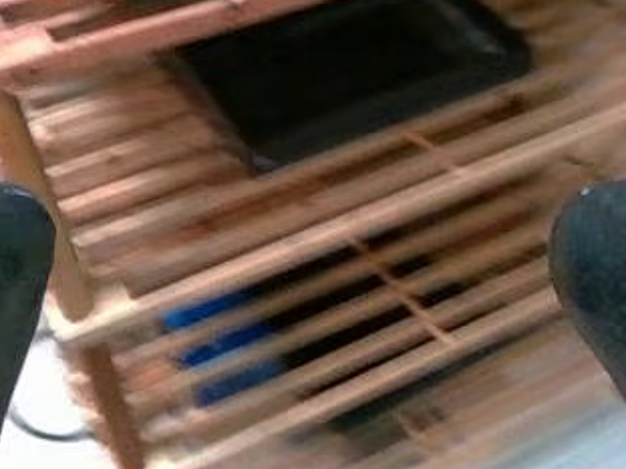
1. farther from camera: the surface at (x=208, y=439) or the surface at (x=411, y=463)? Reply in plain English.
Comparing the surface at (x=411, y=463) and the surface at (x=208, y=439), the more distant object is the surface at (x=411, y=463).
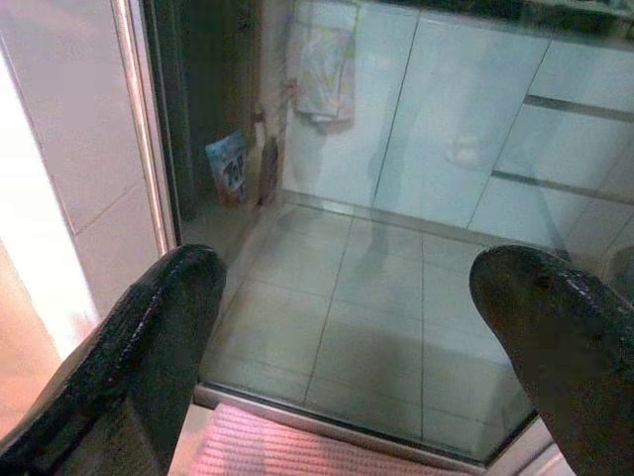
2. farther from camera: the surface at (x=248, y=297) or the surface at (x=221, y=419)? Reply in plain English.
Comparing the surface at (x=221, y=419) and the surface at (x=248, y=297), the more distant object is the surface at (x=248, y=297).
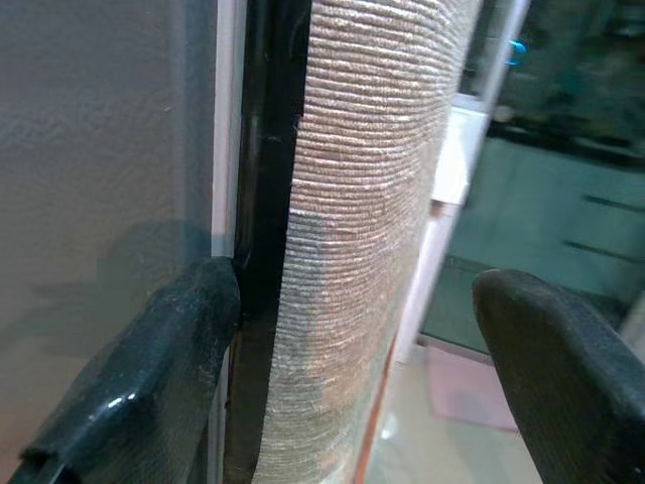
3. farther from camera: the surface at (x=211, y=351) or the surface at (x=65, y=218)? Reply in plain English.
Comparing the surface at (x=65, y=218) and the surface at (x=211, y=351), the more distant object is the surface at (x=65, y=218).
